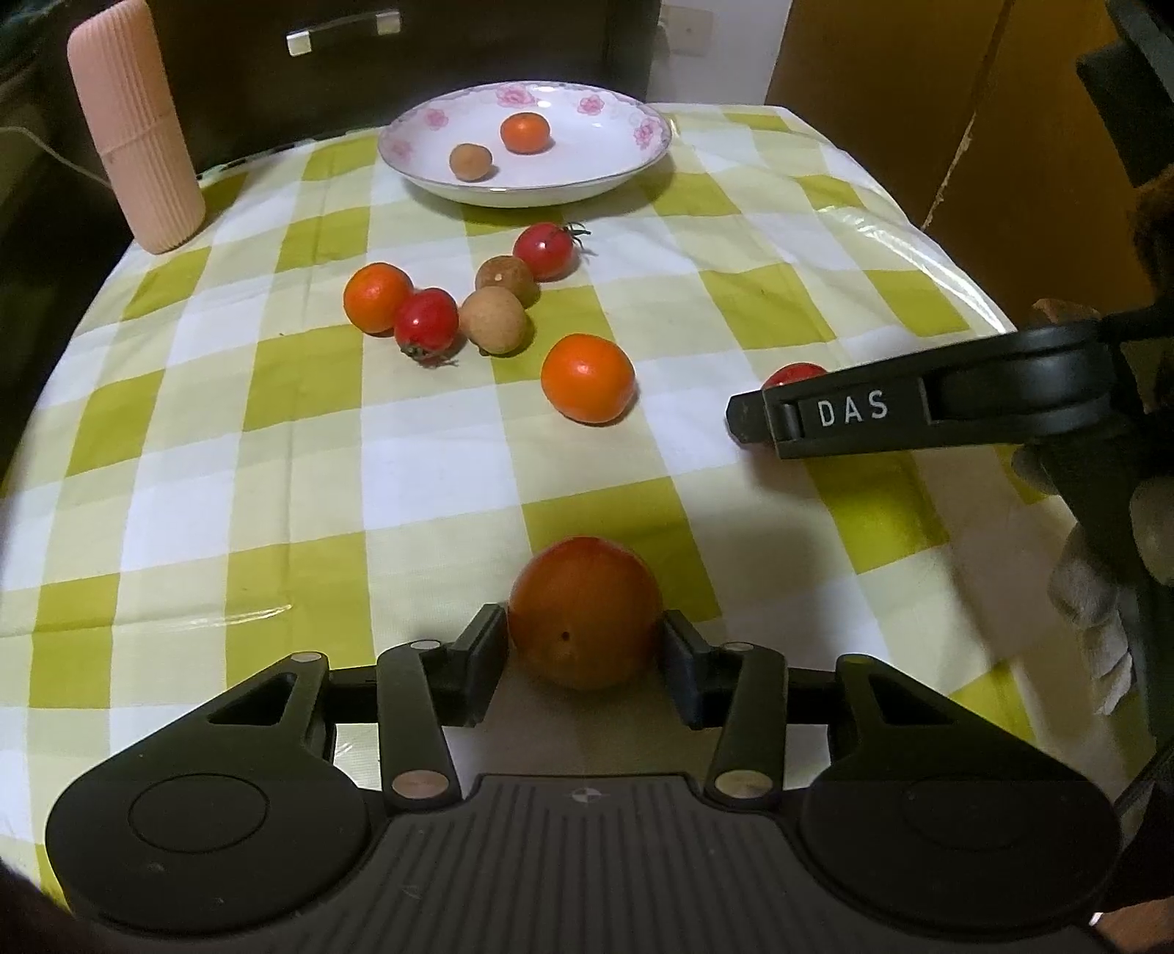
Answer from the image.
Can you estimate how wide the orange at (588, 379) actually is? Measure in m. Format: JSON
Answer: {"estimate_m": 0.035}
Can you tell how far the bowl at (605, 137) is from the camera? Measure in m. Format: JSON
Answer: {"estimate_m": 0.321}
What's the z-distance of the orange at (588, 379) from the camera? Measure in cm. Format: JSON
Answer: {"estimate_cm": 19.6}
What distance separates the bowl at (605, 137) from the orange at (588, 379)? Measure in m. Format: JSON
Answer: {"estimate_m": 0.241}
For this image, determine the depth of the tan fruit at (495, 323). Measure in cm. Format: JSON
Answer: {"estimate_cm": 21.3}
